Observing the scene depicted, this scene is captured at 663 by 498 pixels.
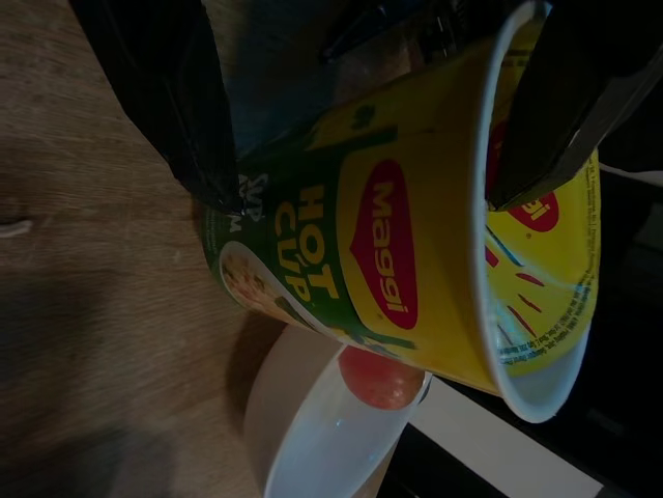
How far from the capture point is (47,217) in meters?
0.120

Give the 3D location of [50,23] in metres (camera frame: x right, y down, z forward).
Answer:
(-0.071, -0.059, 0.103)

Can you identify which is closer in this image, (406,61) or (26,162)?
(26,162)

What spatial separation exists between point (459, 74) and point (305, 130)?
5.1 centimetres

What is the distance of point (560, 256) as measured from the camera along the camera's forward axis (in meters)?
0.136

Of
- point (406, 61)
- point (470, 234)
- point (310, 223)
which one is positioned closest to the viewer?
point (470, 234)

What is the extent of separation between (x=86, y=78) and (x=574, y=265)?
0.157 m

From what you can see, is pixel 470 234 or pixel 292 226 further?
pixel 292 226

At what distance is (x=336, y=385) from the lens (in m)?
0.276

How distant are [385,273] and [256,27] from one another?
0.109 metres

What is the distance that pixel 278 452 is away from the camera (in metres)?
0.178

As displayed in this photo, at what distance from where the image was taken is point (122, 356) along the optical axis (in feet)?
0.525

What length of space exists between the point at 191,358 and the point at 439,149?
0.507 feet

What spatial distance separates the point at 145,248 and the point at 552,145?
0.131 meters

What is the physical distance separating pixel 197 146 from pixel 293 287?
0.050m

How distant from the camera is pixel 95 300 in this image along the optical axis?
142 millimetres

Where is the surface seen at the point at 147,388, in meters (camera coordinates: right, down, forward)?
(-0.080, 0.055, 0.176)

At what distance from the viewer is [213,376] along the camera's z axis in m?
0.206

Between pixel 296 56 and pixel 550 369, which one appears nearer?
pixel 550 369

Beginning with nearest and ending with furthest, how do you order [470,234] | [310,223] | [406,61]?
[470,234], [310,223], [406,61]

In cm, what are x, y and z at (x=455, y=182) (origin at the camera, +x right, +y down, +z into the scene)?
(2.2, -1.4, 7.5)

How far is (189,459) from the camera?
0.216 m

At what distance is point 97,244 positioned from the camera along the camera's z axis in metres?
0.135
